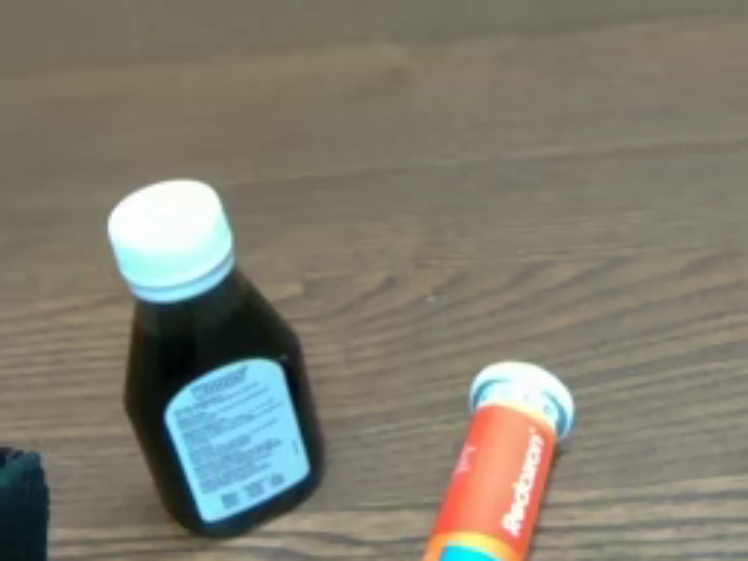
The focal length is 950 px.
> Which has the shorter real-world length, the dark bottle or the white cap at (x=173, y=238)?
The white cap.
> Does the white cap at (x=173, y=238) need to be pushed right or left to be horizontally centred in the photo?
Right.
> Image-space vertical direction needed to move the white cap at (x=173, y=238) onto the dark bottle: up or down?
Down.
